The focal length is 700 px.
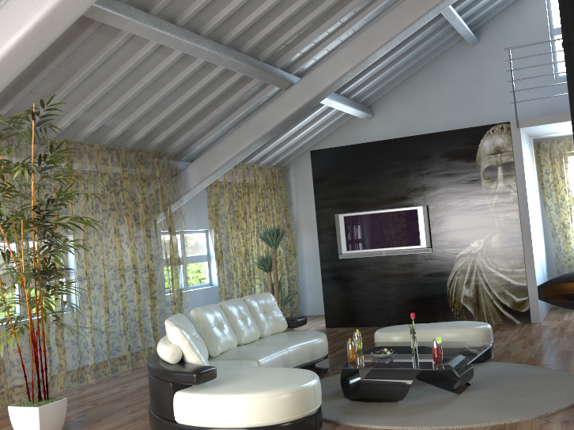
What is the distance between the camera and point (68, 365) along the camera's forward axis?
35.0 ft

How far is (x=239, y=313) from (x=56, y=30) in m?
2.97

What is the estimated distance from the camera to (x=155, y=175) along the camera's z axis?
13483mm

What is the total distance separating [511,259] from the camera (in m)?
9.14

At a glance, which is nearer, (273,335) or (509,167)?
(273,335)

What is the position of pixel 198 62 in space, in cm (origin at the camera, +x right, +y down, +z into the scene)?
(-96, -164, 748)

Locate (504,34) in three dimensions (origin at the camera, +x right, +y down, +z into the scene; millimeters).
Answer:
(3340, -2773, 10767)

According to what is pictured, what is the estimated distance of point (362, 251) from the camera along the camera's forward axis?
994cm

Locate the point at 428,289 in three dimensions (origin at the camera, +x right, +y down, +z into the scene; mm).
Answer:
(1918, 1014, 9594)

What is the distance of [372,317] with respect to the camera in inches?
391

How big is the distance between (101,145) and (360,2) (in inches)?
211

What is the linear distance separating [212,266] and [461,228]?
13.8 feet

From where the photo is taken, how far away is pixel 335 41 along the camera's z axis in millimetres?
8707

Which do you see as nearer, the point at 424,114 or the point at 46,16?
the point at 46,16

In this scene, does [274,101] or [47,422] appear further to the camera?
[274,101]

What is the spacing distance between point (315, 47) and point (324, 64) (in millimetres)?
362

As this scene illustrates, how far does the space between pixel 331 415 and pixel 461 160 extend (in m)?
5.21

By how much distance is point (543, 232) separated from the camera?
10447 mm

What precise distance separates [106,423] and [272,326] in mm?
1993

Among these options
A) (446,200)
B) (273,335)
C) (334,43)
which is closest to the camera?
(273,335)

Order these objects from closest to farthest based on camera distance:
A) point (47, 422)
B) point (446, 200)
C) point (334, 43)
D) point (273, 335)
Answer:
point (47, 422) → point (273, 335) → point (334, 43) → point (446, 200)

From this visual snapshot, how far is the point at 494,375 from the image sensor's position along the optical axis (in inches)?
236

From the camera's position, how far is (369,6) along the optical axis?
845cm
